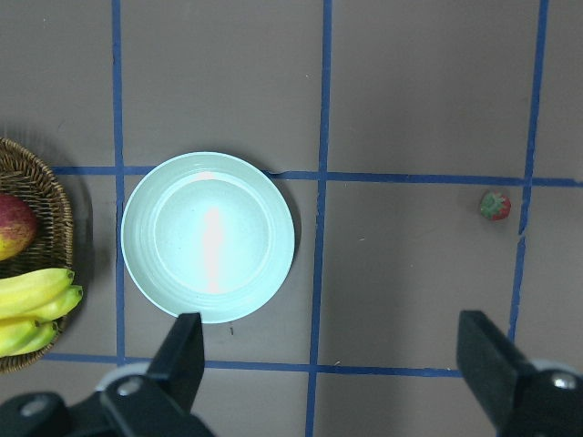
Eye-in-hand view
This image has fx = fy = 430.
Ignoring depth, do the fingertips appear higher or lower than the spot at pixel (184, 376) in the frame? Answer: higher
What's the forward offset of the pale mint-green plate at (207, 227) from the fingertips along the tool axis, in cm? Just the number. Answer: 33.6
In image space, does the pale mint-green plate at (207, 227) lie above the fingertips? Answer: yes
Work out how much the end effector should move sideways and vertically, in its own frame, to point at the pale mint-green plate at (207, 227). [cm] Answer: 12.7 left / 4.3 down
